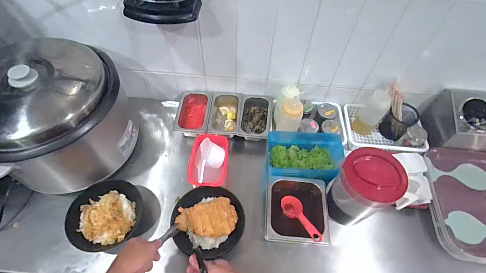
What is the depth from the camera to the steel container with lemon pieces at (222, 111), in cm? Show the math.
Edge pixels: (228, 92), (222, 135)
Physical size across the line of sight ≈ 14.6 cm
Apparent size = √((228 - 222)² + (135 - 92)²) = 43 px
Focal length ≈ 270 px
Depth = focal length × physical size / apparent size = 270 × 14.6 / 43 = 91.7 cm
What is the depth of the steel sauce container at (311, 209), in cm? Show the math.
Edge pixels: (297, 177), (297, 243)
Physical size across the line of sight ≈ 17.8 cm
Apparent size = 243 - 177 = 66 px
Depth = focal length × physical size / apparent size = 270 × 17.8 / 66 = 72.8 cm
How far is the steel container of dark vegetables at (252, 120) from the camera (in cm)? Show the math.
Edge pixels: (260, 95), (252, 140)
Physical size across the line of sight ≈ 15.4 cm
Apparent size = √((260 - 252)² + (140 - 95)²) = 46 px
Depth = focal length × physical size / apparent size = 270 × 15.4 / 46 = 90.4 cm
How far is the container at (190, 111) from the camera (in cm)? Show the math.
Edge pixels: (192, 91), (192, 136)
Physical size across the line of sight ≈ 15.1 cm
Apparent size = 136 - 91 = 45 px
Depth = focal length × physical size / apparent size = 270 × 15.1 / 45 = 90.6 cm
